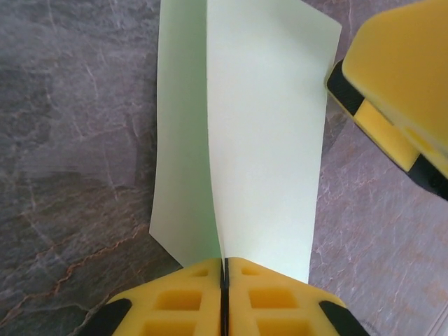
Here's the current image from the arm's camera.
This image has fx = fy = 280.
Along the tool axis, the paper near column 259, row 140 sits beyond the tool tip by 38 mm.
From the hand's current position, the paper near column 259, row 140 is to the right.
